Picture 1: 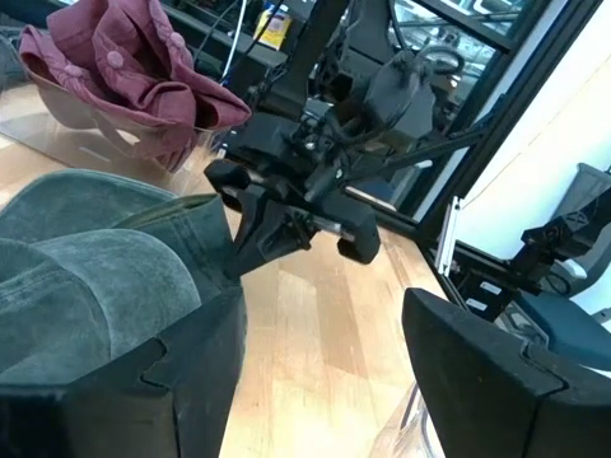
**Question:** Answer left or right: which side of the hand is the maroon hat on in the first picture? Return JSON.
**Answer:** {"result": "left"}

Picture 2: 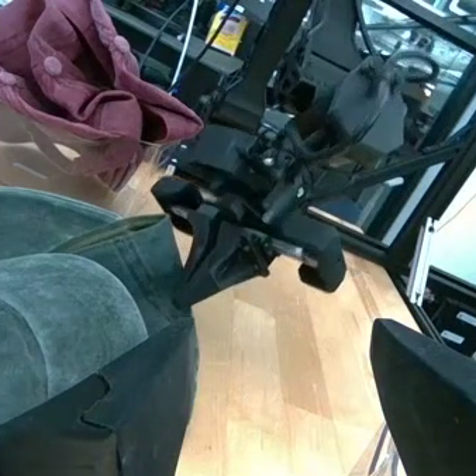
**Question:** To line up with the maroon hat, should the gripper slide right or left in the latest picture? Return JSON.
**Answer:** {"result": "left"}

